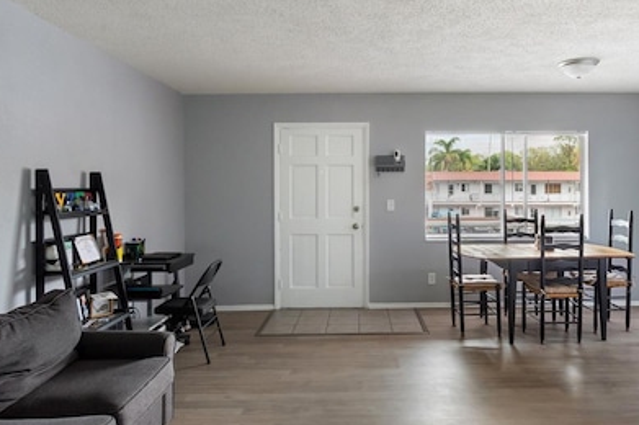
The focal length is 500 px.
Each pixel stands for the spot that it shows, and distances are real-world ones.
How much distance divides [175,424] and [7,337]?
39.9 inches

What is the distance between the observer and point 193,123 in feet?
19.1

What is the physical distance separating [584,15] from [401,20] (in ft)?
3.79

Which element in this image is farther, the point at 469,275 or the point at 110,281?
the point at 469,275

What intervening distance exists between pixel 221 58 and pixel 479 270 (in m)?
3.37

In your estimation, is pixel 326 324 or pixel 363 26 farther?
pixel 326 324

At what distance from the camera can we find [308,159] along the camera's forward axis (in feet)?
18.8

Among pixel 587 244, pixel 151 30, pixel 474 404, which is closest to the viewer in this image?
pixel 474 404

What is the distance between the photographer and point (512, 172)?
18.4 ft

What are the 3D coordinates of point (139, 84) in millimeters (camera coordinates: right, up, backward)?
(-1595, 1149, -4747)

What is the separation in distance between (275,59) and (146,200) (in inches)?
70.1

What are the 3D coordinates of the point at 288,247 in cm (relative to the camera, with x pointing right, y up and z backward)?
(-33, -41, -578)

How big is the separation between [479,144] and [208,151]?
3.08 meters

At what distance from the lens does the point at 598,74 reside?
4.55 metres

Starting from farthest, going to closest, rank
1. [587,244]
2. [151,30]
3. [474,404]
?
[587,244], [151,30], [474,404]

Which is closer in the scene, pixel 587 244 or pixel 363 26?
pixel 363 26

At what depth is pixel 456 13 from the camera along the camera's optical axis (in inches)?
122

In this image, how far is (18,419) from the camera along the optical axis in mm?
2192

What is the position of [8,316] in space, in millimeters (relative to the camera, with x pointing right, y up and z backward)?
(-1505, -513, -2599)

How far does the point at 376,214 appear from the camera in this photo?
5.66 m

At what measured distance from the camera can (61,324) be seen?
270 cm

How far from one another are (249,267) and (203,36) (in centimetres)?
280

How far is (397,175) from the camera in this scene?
5.64 m
